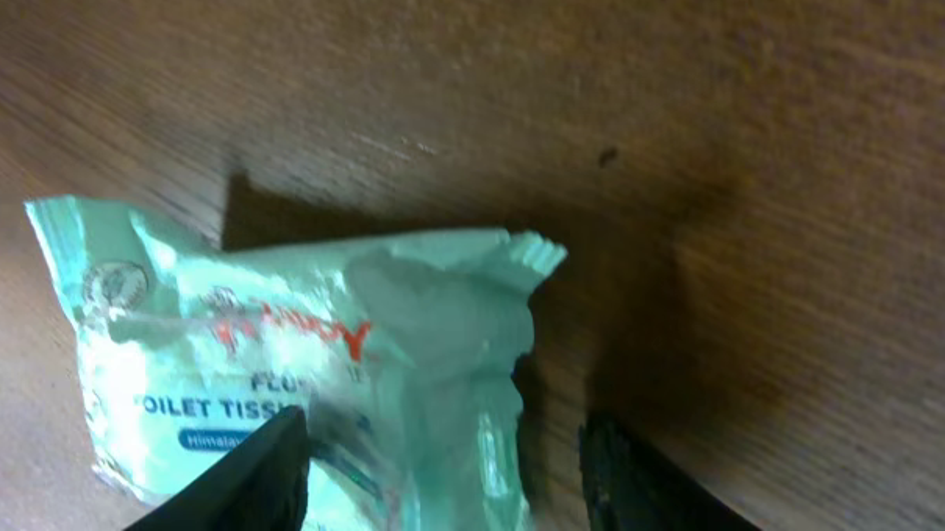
### Looking down from my wrist, is the packet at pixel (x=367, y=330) off to my left? (yes/no)
Yes.

### camera image wise should i go up or down to be aiming at the packet
Nudge it up.

